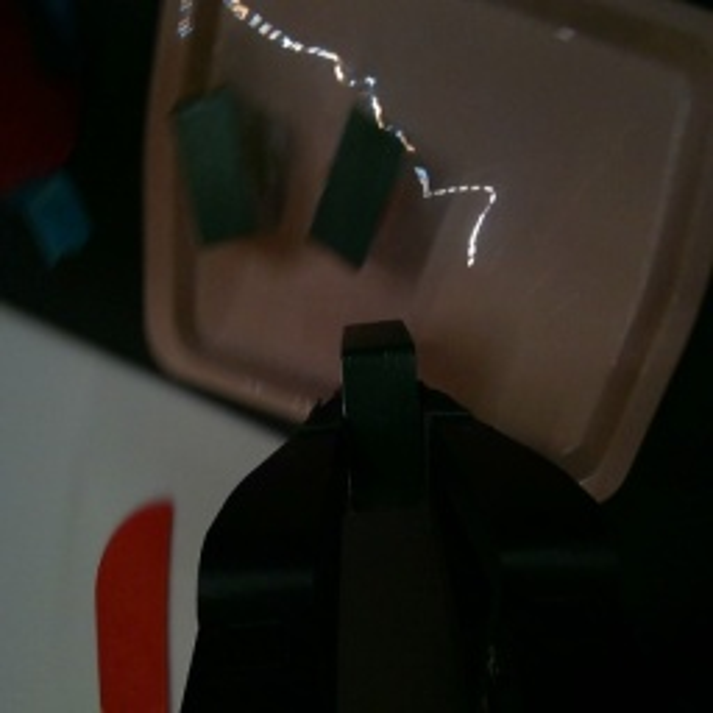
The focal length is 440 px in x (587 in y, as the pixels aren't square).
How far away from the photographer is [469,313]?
183mm

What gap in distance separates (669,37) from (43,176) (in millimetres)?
249

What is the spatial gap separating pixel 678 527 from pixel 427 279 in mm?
144

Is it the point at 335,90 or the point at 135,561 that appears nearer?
the point at 335,90

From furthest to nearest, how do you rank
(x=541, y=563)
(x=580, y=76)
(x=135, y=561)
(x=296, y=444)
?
1. (x=135, y=561)
2. (x=580, y=76)
3. (x=296, y=444)
4. (x=541, y=563)

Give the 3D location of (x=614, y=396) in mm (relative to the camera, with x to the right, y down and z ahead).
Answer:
(107, 12, 181)

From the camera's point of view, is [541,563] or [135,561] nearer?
[541,563]

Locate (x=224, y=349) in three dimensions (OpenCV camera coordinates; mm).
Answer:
(-60, -3, 194)

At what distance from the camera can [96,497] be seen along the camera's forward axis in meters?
0.212

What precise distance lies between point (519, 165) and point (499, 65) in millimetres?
29

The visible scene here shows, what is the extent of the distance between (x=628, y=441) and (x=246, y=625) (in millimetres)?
167

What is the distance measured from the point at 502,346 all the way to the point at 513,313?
0.011 metres

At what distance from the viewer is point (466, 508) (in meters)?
0.091

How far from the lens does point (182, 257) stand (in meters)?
0.187

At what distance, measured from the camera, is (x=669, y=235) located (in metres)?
0.170

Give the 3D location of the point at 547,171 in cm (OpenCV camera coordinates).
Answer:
(7.4, -5.5, 17.1)

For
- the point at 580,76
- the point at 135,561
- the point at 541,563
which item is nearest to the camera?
the point at 541,563

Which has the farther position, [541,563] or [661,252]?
[661,252]

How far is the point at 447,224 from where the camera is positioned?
177 mm

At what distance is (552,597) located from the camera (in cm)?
7.1

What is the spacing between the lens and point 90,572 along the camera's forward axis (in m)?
0.220

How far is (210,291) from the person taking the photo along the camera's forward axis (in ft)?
0.623

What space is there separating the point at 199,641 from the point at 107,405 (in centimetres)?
16.3
